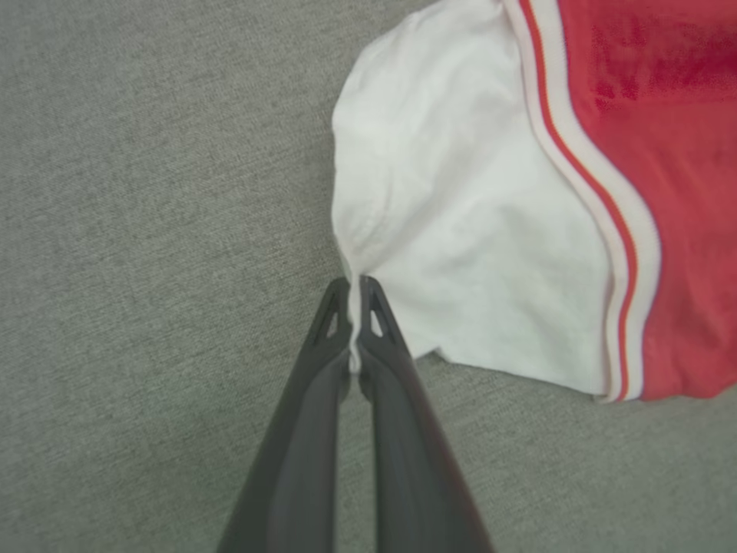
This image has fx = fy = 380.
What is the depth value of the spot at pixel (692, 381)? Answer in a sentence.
Its depth is about 14.8 cm.
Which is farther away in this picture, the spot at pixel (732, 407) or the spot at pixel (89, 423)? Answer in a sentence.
I'd go with the spot at pixel (732, 407).
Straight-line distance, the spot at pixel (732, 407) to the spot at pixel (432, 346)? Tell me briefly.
Around 12.6 cm.
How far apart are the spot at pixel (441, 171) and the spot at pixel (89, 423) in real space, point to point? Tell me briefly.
Around 14.7 cm, point to point.
